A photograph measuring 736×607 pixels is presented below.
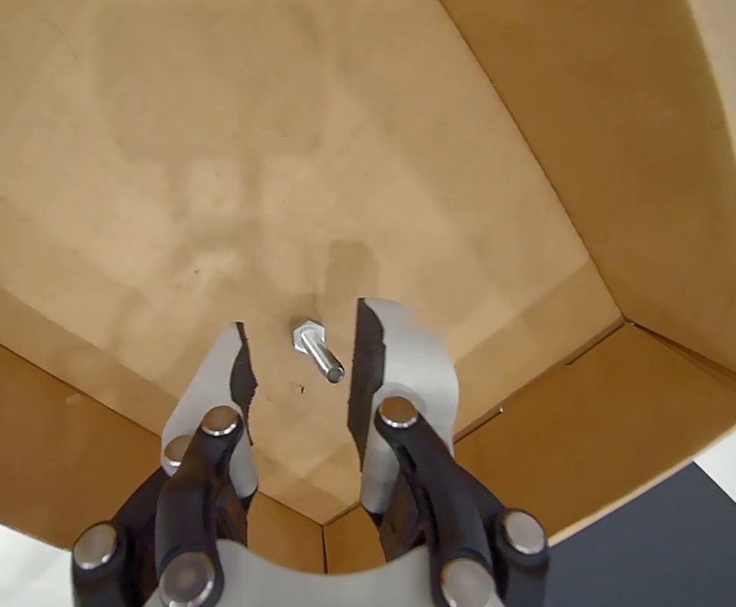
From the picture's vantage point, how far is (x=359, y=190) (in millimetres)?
136

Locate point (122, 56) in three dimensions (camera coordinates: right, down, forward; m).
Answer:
(-0.074, -0.074, 0.107)

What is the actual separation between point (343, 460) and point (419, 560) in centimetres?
14.2

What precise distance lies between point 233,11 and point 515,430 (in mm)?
199

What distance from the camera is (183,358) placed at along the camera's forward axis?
0.152m

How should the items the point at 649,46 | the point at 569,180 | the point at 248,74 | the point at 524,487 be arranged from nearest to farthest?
the point at 649,46
the point at 248,74
the point at 569,180
the point at 524,487

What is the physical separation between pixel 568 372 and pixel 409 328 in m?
0.118

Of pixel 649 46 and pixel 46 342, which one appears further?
pixel 46 342

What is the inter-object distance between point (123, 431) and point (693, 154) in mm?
219

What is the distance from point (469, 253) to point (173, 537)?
0.444 ft

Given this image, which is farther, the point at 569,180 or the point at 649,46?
the point at 569,180

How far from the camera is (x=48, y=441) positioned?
12.6 cm

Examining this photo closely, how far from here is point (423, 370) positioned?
0.099m

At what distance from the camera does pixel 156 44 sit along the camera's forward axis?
0.351 ft

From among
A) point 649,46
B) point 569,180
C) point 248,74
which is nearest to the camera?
point 649,46

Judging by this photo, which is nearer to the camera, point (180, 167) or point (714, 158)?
point (714, 158)

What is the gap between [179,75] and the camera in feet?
0.366

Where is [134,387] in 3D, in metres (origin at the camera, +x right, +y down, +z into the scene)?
(-0.105, 0.037, 0.153)

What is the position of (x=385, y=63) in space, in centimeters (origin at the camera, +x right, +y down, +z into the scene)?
(0.5, -7.5, 12.1)

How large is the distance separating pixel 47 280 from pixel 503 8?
0.172m

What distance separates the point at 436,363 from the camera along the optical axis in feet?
0.327

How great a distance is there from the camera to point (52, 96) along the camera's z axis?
107 millimetres

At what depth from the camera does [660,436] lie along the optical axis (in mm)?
142
